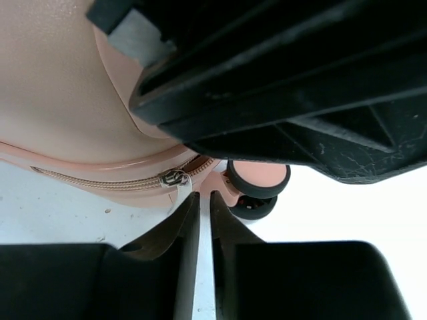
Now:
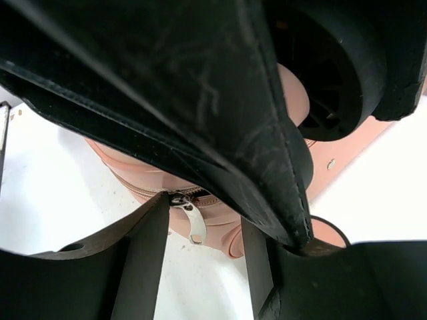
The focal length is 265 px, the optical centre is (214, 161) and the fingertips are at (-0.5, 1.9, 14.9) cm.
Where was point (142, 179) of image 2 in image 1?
[144, 171]
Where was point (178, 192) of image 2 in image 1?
[172, 170]
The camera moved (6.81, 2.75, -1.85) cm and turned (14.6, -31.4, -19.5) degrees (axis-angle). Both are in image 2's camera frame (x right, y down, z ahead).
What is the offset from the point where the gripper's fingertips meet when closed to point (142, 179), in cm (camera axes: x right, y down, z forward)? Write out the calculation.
In image 1: (144, 171)
Lens distortion: small
Without the rotation = (144, 171) rotated by (-14.6, 31.4, 19.5) degrees = (279, 242)
Parallax in x = 279 - 142 = 137 px
Pixels from centre = 279 - 214 = 65 px
Depth = (focal length · move right - pixels from centre · move ahead) / parallax = (265 · 6.81 - 65 · (-1.85)) / 137 = (1804.65 - (-120.25)) / 137 = 1924.9 / 137 = 14.1 cm
Right of the camera = (x - centre x) · depth / focal length = (142 - 214) · 14.1 / 265 = -3.8 cm
Down from the camera = (y - centre y) · depth / focal length = (179 - 161) · 14.1 / 265 = 1.0 cm
Offset = (right, down, depth) - fingertips = (-3.8, 1.0, 14.1) - (-0.5, 1.9, 14.9) = (-3.3, -0.9, -0.8) cm
Would the fingertips close on that exact spot? maybe
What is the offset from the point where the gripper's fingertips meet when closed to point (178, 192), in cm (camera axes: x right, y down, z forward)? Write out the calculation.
In image 1: (172, 170)
Lens distortion: small
Without the rotation = (172, 170) rotated by (-14.6, 31.4, 19.5) degrees = (309, 254)
Parallax in x = 309 - 178 = 131 px
Pixels from centre = 309 - 214 = 95 px
Depth = (focal length · move right - pixels from centre · move ahead) / parallax = (265 · 6.81 - 95 · (-1.85)) / 131 = (1804.65 - (-175.75)) / 131 = 1980.4 / 131 = 15.1 cm
Right of the camera = (x - centre x) · depth / focal length = (178 - 214) · 15.1 / 265 = -2.1 cm
Down from the camera = (y - centre y) · depth / focal length = (192 - 161) · 15.1 / 265 = 1.8 cm
Offset = (right, down, depth) - fingertips = (-2.1, 1.8, 15.1) - (-0.5, 1.9, 14.9) = (-1.6, -0.1, 0.2) cm
Would the fingertips close on that exact spot? yes
